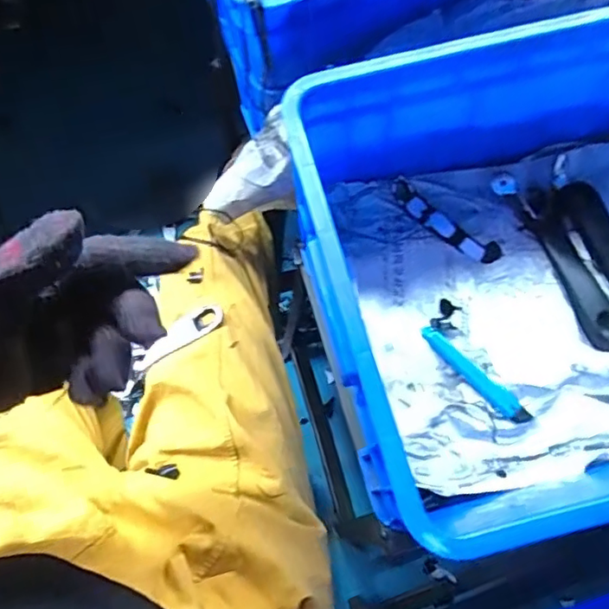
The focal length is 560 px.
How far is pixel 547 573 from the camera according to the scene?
0.876 metres

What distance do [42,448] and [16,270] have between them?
0.991 ft

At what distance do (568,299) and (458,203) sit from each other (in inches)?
5.77

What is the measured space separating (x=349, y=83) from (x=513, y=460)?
36.0 cm

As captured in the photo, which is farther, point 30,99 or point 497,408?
point 30,99

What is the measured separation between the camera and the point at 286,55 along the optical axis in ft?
1.585

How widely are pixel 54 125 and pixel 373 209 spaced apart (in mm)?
815

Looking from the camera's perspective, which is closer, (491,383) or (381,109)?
(381,109)

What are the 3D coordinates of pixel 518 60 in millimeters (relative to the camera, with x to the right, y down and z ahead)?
(176, -200, 461)

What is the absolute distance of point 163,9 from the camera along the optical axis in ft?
3.403

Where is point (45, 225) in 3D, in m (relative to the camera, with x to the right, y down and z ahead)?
(-0.120, -0.037, 0.261)

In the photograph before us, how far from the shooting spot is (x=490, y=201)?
1.916ft

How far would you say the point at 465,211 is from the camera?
1.916ft

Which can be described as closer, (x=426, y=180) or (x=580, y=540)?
(x=426, y=180)

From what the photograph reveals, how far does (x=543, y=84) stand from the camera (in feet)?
1.610

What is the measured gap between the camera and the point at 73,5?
920 mm

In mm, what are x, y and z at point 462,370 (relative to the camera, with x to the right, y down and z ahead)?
(153, 64, 545)

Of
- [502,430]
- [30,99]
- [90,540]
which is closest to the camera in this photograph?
[90,540]

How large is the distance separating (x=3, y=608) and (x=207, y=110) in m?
1.142

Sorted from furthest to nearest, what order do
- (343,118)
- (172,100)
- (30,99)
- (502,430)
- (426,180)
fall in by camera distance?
(172,100)
(30,99)
(426,180)
(502,430)
(343,118)

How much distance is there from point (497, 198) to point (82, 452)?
0.472m

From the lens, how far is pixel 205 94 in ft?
4.121

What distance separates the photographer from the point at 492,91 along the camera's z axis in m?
0.481
